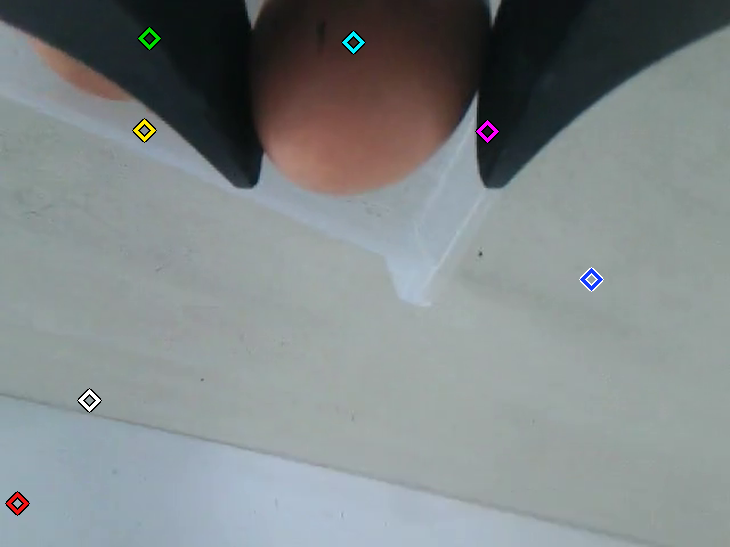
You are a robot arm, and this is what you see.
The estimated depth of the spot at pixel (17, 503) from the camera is 32.8 cm.
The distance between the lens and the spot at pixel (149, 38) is 6.8 cm.
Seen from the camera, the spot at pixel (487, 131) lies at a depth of 10.7 cm.
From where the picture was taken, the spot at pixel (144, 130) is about 31.8 cm away.
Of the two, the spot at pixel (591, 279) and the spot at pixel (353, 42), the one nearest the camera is the spot at pixel (353, 42).
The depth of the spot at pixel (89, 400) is 39.7 cm.
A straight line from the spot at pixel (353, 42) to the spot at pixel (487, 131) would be 3.2 cm long.
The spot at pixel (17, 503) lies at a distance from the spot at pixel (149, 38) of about 34.8 cm.
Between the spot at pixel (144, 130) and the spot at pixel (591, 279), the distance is 31.6 cm.
